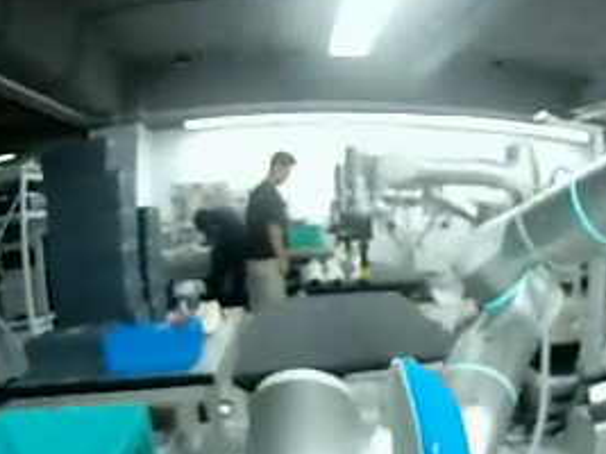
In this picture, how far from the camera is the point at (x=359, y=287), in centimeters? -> 288.8 cm from the camera.
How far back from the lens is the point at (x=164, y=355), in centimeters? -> Around 149.4 cm.
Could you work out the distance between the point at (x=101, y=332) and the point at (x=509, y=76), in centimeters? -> Close to 465.0 cm.
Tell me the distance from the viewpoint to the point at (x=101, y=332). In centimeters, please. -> Depth: 166.5 cm.
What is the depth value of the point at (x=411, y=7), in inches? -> Its depth is about 133.7 in.
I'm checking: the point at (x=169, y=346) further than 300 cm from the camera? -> no
